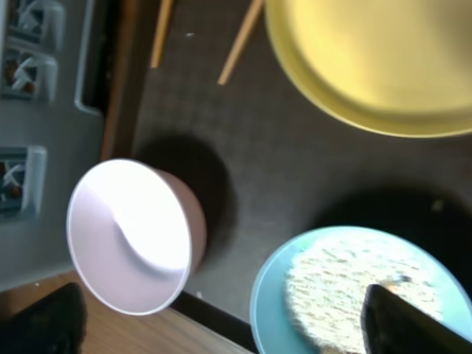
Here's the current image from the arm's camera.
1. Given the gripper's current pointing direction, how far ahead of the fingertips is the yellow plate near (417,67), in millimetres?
About 145 millimetres.
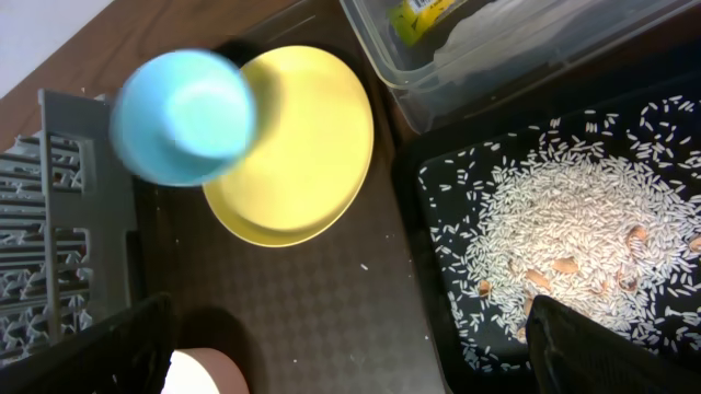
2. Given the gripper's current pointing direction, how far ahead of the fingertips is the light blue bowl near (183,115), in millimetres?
About 284 millimetres.
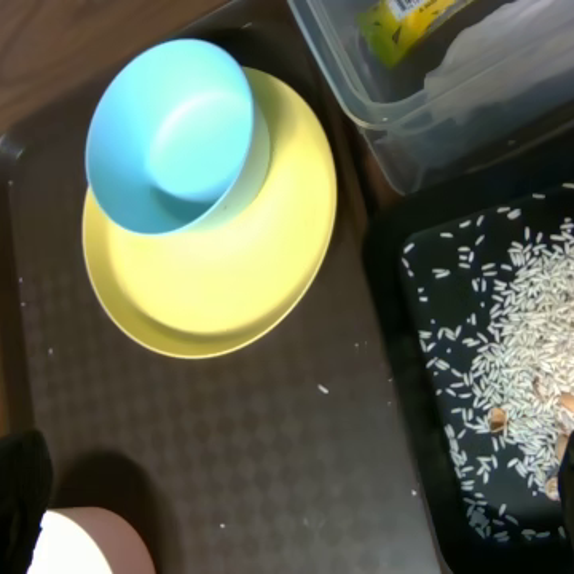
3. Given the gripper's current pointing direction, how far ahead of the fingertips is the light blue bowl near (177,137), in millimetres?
About 287 millimetres.
